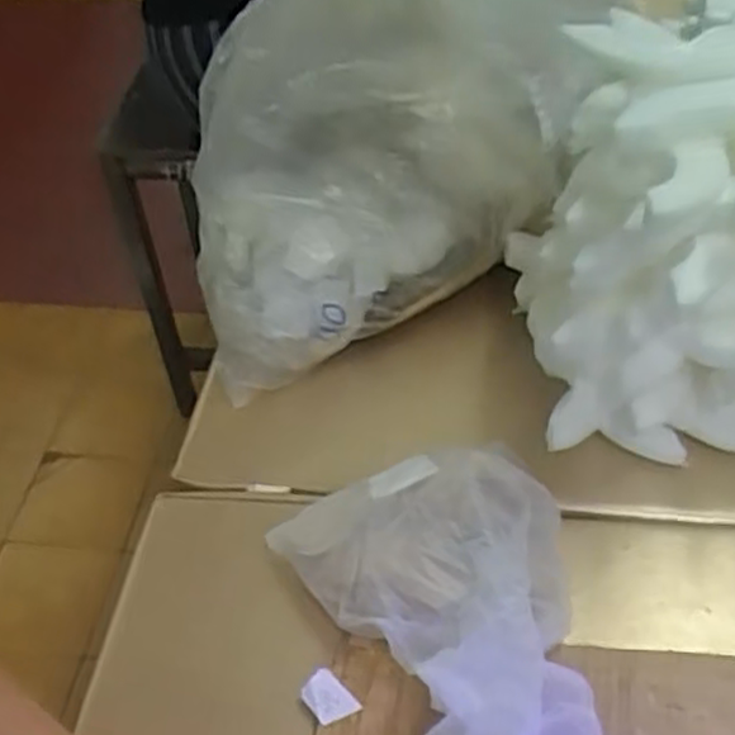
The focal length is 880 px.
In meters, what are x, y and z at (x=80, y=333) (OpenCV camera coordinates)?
(-0.513, -0.044, 1.682)

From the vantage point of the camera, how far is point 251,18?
24.40 inches

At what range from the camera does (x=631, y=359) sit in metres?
0.51

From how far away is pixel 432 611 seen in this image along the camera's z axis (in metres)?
0.43

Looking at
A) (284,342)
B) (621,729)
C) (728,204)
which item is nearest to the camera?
(621,729)

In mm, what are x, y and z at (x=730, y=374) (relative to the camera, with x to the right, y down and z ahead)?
(211, 6, 513)

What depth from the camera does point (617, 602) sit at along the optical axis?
0.47 m

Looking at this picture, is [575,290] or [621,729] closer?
[621,729]

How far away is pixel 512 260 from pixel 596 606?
277 millimetres

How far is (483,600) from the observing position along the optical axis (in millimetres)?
419

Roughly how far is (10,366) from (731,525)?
142.5 centimetres

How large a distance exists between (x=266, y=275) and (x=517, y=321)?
177 mm

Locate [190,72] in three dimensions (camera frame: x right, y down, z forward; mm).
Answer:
(-197, -320, 1129)

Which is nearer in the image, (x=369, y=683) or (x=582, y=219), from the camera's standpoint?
(x=369, y=683)

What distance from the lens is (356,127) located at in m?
0.60

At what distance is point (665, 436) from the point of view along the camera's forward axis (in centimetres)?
53.8

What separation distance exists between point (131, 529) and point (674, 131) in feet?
3.61

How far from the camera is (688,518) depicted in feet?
1.70

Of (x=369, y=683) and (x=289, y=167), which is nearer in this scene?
(x=369, y=683)

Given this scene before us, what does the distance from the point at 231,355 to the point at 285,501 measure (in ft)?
0.39

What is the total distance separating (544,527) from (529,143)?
258 mm

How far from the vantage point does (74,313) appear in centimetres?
171.9

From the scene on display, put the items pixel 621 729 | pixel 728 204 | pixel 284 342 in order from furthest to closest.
pixel 284 342 > pixel 728 204 > pixel 621 729
